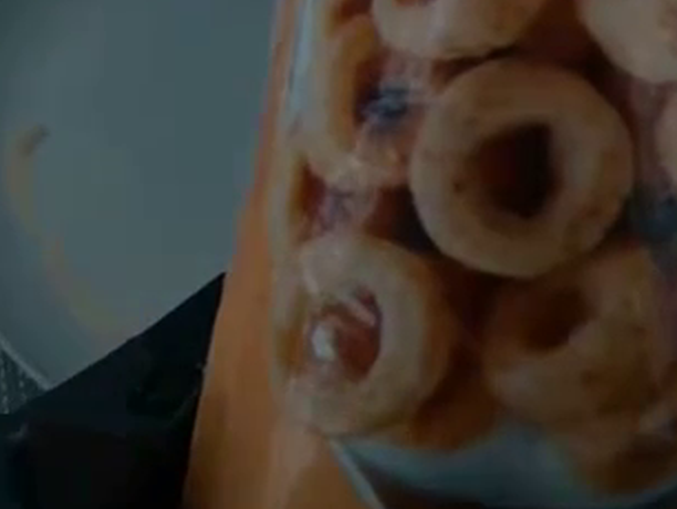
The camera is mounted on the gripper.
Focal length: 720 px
1. Which is nearer in depth, the plate at (96, 120) or the bagel at (523, 153)?
Options: the bagel | the plate
the bagel
2. What's the grasp width for the bagel at (523, 153), in inches?
0.6 in.
